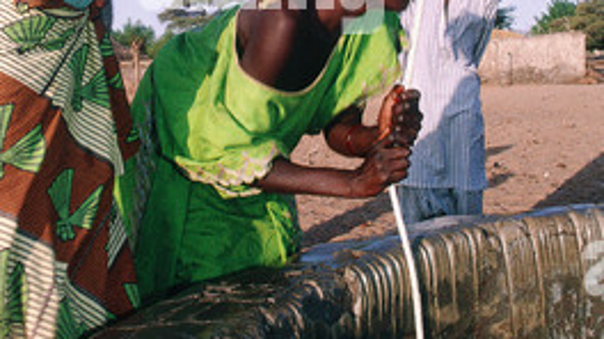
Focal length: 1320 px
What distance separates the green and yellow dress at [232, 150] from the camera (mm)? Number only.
2589
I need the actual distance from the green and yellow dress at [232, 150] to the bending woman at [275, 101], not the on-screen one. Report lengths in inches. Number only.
5.0
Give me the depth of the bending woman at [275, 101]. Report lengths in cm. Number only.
258.0
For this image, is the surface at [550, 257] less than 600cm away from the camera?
yes
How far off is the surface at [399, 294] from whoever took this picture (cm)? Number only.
237.5
